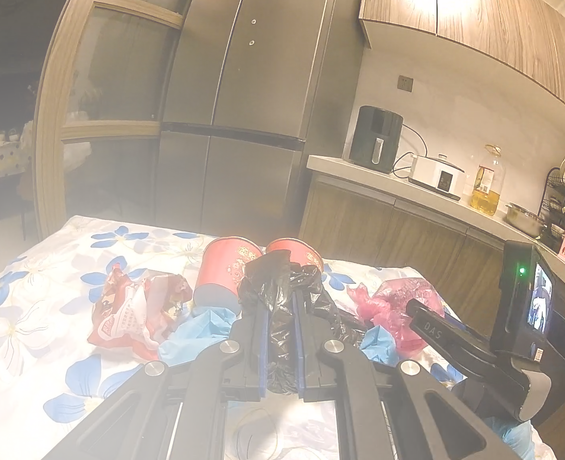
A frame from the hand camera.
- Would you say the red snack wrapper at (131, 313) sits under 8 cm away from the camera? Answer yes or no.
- no
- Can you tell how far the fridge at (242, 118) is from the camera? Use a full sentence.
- Along the camera's viewing axis, the fridge at (242, 118) is 79.9 cm out.
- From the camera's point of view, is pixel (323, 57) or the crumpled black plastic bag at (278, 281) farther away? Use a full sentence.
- Seen from the camera, of the crumpled black plastic bag at (278, 281) and pixel (323, 57) the further one is pixel (323, 57).
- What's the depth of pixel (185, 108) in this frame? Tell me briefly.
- Pixel (185, 108) lies at roughly 89.8 cm from the camera.
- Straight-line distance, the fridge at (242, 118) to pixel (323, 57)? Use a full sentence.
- The actual distance between the fridge at (242, 118) and pixel (323, 57) is close to 36.0 cm.
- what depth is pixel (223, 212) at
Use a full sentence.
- The estimated depth of pixel (223, 212) from the camera is 93.6 cm.
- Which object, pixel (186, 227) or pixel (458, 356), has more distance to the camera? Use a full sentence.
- Ranking pixel (186, 227) and pixel (458, 356) by depth, the farther comes out as pixel (186, 227).
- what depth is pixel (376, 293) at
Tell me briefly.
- The z-distance from the camera to pixel (376, 293) is 28.1 cm.
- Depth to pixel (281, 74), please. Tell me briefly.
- Along the camera's viewing axis, pixel (281, 74) is 69.9 cm out.
